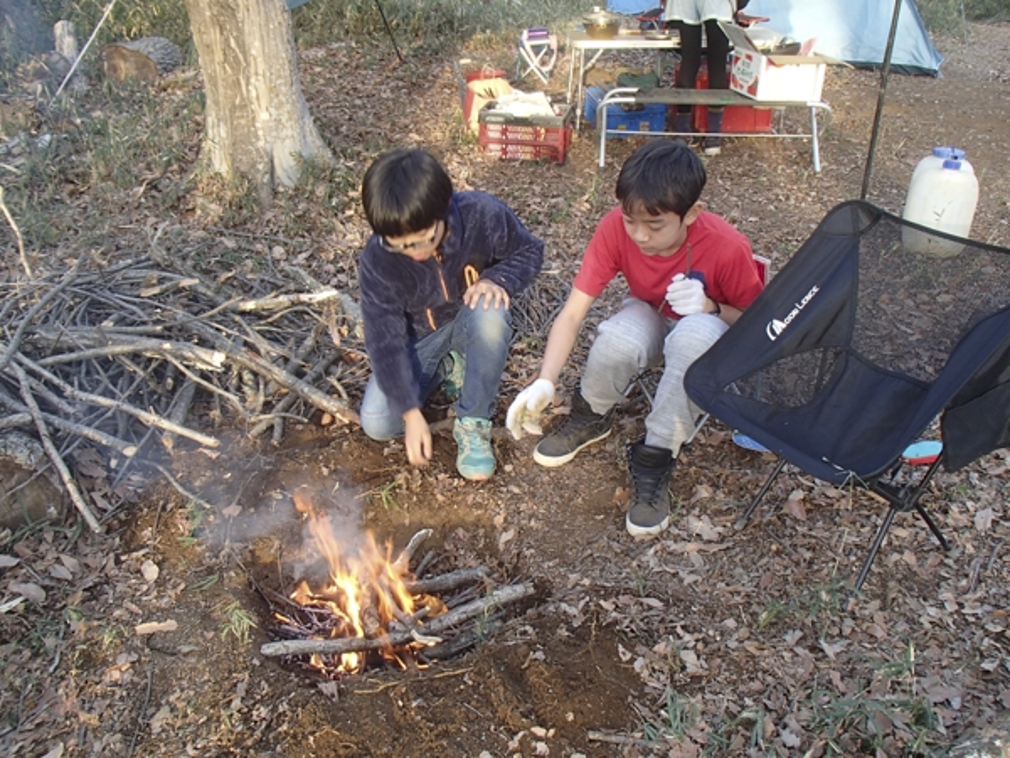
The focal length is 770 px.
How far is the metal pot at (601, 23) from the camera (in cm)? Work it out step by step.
Opposite edges: (583, 23), (619, 23)
Real span: about 30.3 cm
Span in the image = 619 - 583 = 36 px
Distance = focal length * real span / span in the image = 770 * 30.3 / 36 = 648.1 cm
